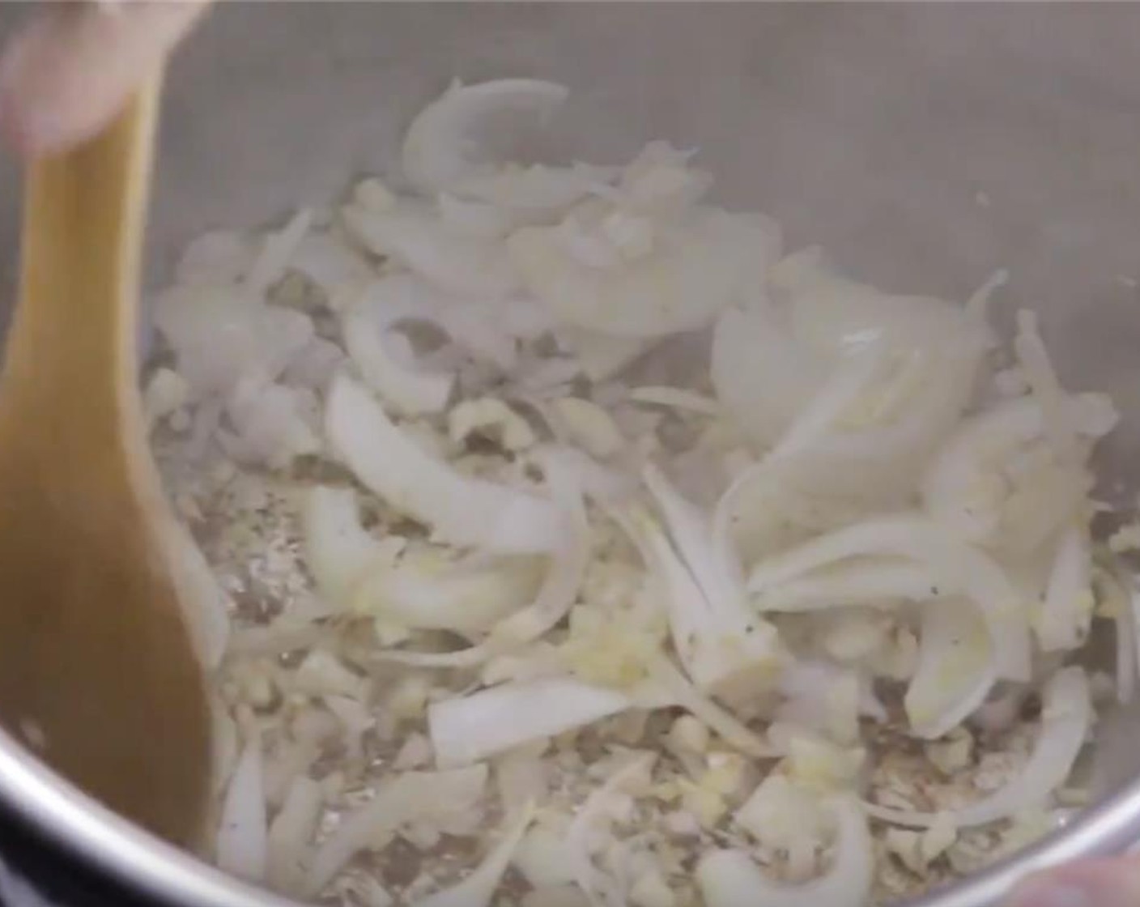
1. For my lab report, what is the width of the sliced onion located at <937, 559>? Give it in m.
The sliced onion located at <937, 559>: about 0.013 m.
2. How far back from the lens is the sliced onion located at <937, 559>? Give it in m.
About 0.469 m.
